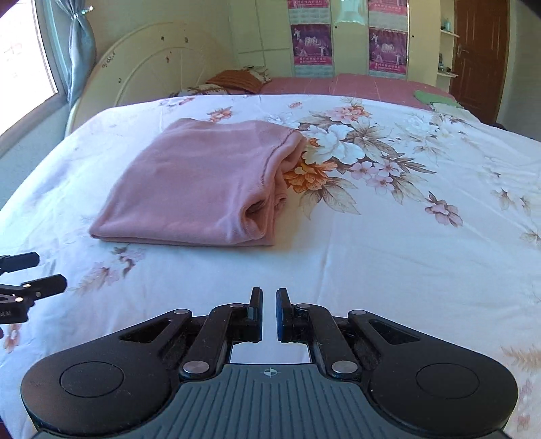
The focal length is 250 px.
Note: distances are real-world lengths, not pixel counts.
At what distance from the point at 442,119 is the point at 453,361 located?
566mm

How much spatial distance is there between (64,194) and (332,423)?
1.820ft

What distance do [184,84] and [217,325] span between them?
181.9 cm

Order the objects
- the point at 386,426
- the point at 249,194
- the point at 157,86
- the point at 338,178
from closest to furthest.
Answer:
the point at 386,426, the point at 249,194, the point at 338,178, the point at 157,86

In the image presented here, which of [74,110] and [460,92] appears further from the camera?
[460,92]

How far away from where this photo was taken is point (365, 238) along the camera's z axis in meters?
0.23

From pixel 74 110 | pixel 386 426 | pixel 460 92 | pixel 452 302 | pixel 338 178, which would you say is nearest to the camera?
pixel 386 426

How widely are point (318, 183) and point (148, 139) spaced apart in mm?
390

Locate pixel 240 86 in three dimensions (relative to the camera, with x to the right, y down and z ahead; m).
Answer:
(-0.214, -1.020, 1.534)

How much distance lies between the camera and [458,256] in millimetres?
197

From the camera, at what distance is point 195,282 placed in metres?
0.22

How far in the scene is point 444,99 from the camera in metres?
1.17

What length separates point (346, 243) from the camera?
228mm

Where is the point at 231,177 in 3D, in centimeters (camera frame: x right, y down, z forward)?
(-4.7, -6.5, 28.5)

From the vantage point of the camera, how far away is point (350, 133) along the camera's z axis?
38.0 cm

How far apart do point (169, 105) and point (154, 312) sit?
1.988ft

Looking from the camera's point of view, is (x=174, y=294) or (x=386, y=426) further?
(x=174, y=294)

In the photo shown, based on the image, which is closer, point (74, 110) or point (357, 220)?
point (357, 220)

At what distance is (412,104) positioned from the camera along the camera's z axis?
1135mm

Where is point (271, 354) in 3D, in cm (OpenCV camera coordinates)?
(0.0, 8.7, 16.8)

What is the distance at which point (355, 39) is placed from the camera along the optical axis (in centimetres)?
176.2

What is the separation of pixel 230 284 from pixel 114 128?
61.2cm

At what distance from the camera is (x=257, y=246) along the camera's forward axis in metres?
0.24
